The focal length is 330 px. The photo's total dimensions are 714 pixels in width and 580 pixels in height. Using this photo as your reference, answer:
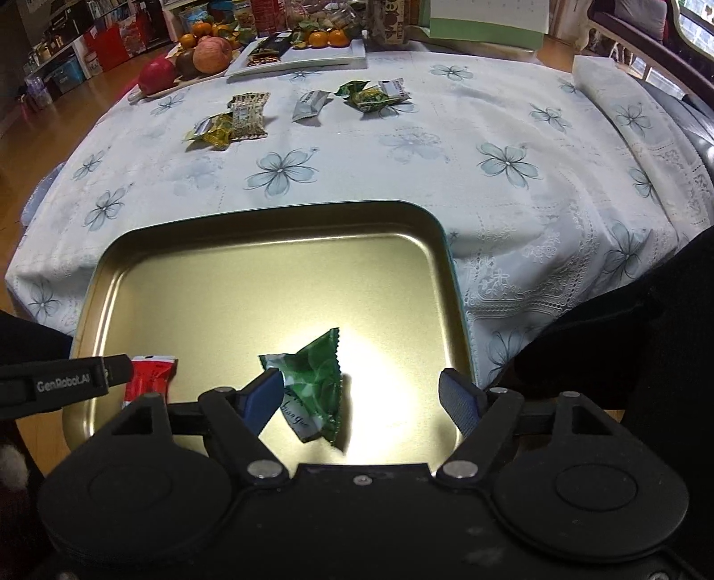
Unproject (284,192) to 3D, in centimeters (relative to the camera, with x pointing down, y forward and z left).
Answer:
(-9.8, 31.1, 7.9)

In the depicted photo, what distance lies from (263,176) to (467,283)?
0.771ft

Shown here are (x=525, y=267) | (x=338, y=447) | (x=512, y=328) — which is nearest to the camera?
(x=338, y=447)

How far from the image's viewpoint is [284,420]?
0.675 ft

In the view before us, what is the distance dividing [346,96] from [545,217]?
0.299 meters

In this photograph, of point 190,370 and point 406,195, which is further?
point 406,195

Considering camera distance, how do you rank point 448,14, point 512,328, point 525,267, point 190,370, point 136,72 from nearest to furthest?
1. point 190,370
2. point 525,267
3. point 512,328
4. point 448,14
5. point 136,72

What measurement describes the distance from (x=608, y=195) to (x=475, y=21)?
438 mm

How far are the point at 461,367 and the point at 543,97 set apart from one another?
49.8 cm

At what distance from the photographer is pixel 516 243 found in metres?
0.286

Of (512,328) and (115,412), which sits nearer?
(115,412)

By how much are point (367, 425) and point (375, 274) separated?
11.4 cm

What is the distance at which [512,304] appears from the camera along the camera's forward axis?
270 millimetres

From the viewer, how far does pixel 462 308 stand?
205 mm

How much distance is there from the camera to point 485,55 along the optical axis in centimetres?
50.6

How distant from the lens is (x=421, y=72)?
1.502 ft

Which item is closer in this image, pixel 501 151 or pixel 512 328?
pixel 512 328

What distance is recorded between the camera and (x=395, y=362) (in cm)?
22.4

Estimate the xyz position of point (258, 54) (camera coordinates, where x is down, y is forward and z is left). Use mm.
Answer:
(-454, 493, 203)

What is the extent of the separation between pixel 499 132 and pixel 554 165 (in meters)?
0.082

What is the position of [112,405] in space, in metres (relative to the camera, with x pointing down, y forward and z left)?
(0.094, 0.205, 0.209)

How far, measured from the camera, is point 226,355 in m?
0.229

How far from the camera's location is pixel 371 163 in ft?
1.091
